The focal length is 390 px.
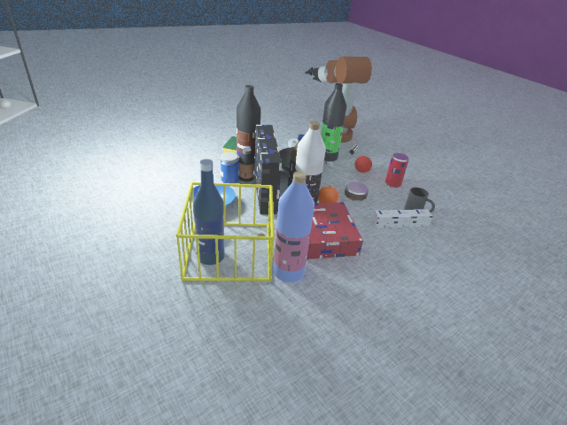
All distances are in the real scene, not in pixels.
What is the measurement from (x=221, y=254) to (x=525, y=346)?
32.06 inches

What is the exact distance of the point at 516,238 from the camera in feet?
4.199

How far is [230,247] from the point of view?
3.756ft

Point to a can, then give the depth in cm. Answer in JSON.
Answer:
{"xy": [397, 170], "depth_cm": 144.3}

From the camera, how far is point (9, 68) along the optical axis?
2.200 meters

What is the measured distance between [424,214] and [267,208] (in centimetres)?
52.8

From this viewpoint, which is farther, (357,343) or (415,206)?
(415,206)

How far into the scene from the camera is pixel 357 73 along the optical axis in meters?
1.569

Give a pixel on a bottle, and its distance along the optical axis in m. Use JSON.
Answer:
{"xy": [208, 215], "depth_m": 0.981}

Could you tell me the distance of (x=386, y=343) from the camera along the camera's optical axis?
35.66 inches

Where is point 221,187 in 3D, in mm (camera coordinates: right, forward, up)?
(-214, 1350, 88)

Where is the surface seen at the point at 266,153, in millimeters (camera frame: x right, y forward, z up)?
(-53, 1216, 185)

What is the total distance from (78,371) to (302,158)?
777 mm

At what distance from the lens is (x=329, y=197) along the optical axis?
1.305 meters

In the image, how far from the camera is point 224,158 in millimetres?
1363

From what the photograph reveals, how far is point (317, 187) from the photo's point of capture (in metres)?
1.252

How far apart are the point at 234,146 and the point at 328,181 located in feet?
1.352

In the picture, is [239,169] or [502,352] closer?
[502,352]

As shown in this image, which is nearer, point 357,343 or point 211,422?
point 211,422
